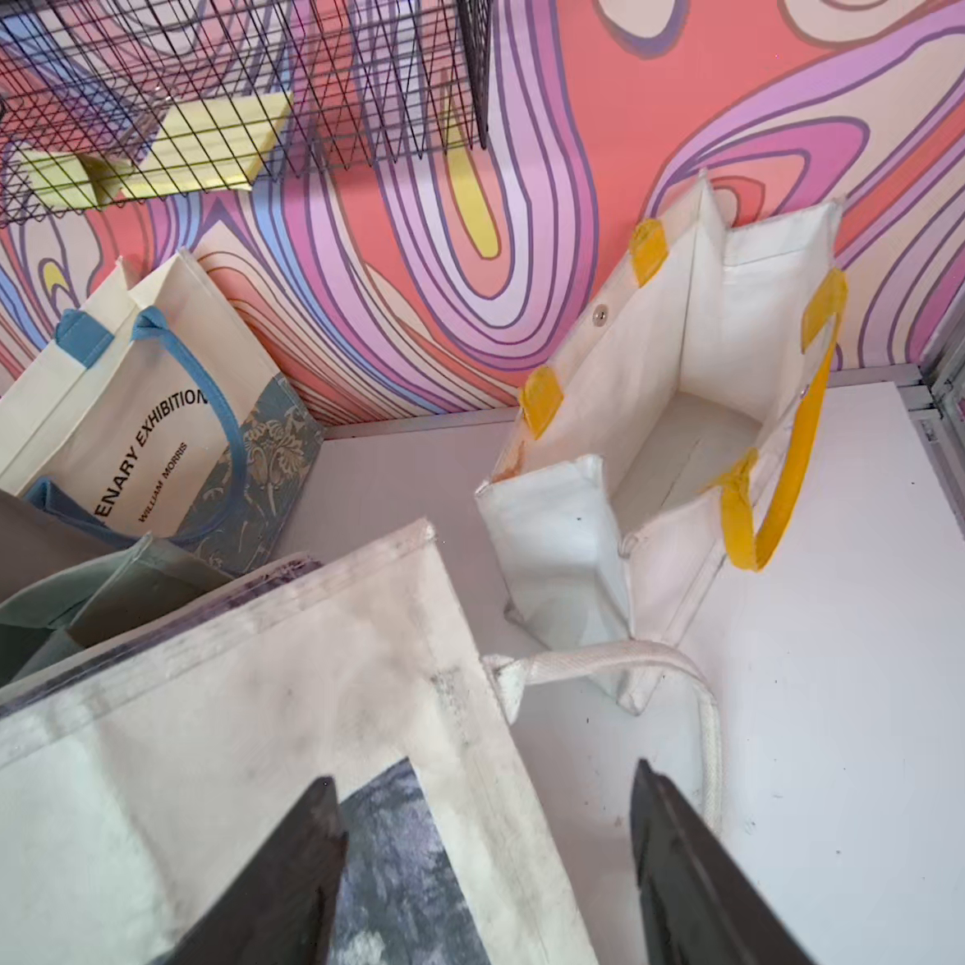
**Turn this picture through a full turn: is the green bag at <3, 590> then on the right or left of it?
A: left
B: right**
A

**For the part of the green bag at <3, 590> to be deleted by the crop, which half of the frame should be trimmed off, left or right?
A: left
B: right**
A

